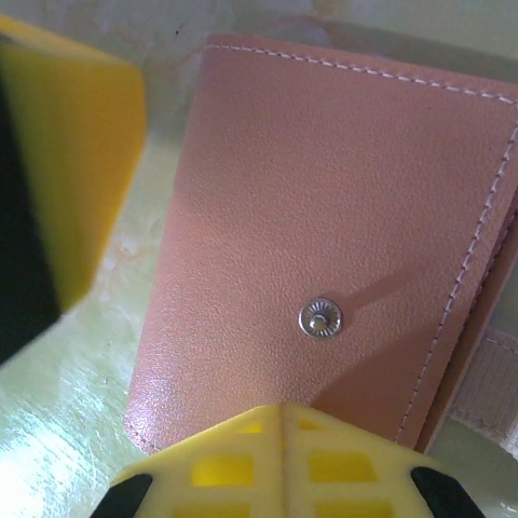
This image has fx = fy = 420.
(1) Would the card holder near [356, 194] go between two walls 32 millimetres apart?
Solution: No
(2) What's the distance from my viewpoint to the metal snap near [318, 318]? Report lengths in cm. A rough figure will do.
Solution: 9 centimetres, roughly.
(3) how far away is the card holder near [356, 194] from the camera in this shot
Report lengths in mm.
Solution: It's 83 millimetres away.
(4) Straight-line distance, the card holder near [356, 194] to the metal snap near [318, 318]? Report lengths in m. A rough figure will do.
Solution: 0.03 metres or so.
